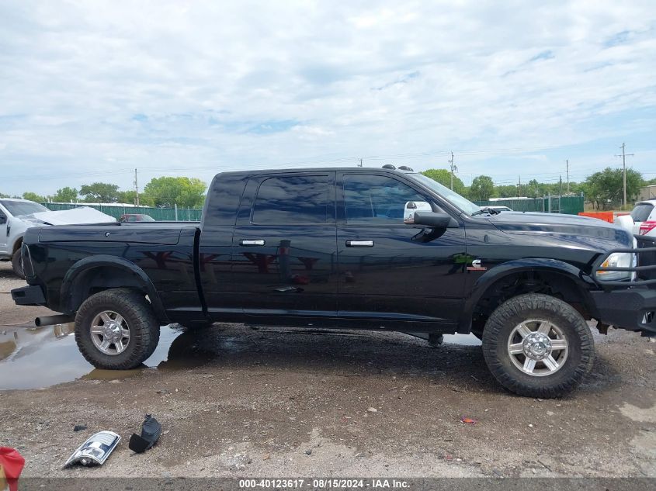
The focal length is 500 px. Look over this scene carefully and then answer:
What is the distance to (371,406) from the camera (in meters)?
3.96

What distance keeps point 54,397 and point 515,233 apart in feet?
13.6

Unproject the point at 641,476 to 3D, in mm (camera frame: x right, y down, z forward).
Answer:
(1823, 1345, 2924)

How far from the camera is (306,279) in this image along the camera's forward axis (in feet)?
14.9

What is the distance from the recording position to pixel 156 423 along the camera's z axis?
3.56 meters

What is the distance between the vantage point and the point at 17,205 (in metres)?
12.2

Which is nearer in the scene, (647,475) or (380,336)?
(647,475)

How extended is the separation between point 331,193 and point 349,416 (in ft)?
6.53

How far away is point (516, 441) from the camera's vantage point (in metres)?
3.37

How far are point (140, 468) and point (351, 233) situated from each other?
2450 mm

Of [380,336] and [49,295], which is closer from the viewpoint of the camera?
[49,295]

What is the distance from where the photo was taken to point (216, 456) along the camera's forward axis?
127 inches

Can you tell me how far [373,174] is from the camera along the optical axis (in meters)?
4.64

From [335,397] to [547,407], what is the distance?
1.67m

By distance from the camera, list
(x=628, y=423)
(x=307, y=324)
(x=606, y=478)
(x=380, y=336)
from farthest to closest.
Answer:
1. (x=380, y=336)
2. (x=307, y=324)
3. (x=628, y=423)
4. (x=606, y=478)

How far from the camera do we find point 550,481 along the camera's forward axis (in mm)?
2895

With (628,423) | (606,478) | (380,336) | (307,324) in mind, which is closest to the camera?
(606,478)

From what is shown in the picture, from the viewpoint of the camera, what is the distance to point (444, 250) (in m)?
4.27

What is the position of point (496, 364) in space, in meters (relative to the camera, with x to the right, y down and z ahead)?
(1.39, 0.98, 4.14)

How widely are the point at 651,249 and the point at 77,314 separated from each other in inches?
205

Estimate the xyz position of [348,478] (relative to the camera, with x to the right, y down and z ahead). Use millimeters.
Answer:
(118, 1365, 2947)

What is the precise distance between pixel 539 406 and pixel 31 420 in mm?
3921

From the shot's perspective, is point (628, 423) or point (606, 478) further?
point (628, 423)
